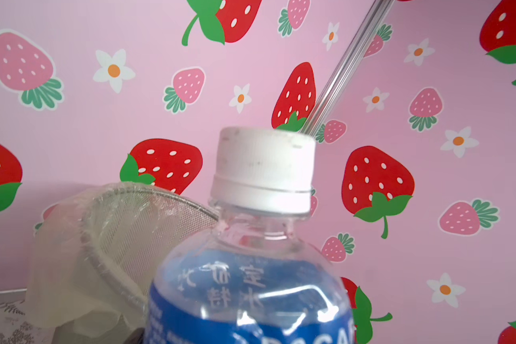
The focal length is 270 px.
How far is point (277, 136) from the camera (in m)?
0.077
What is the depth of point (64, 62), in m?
0.386
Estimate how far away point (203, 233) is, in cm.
8.8
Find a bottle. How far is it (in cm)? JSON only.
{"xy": [249, 340], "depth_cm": 6.0}
